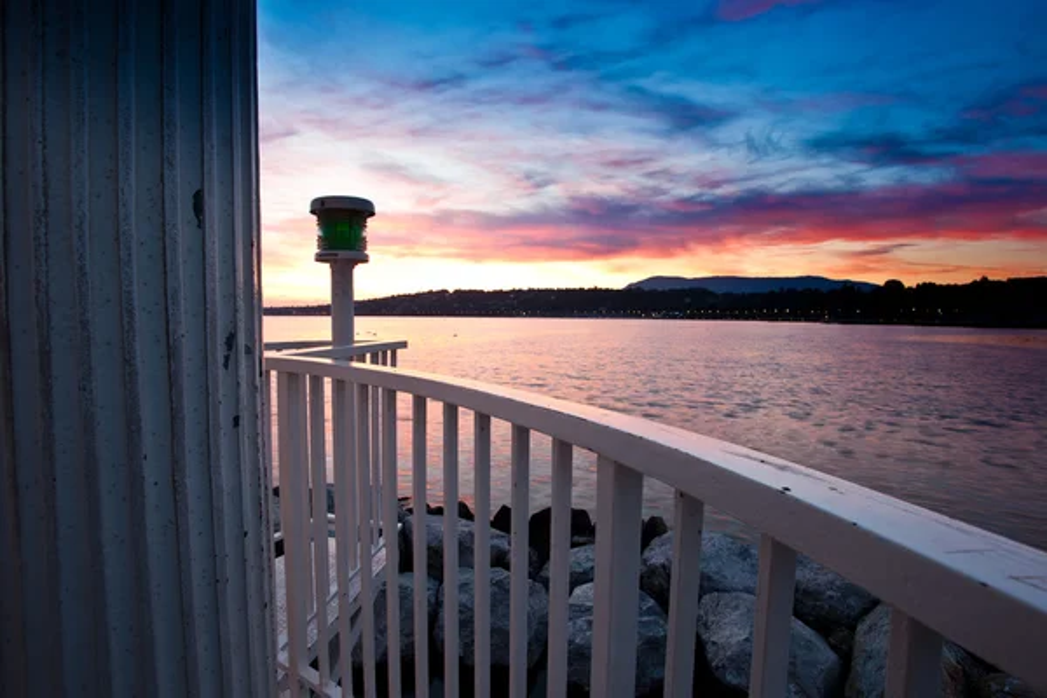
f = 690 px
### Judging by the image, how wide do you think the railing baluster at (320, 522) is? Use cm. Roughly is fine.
4

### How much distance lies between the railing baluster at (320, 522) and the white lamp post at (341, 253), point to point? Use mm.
1436

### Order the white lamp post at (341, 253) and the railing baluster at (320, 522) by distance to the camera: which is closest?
railing baluster

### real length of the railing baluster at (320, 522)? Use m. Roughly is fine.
0.97

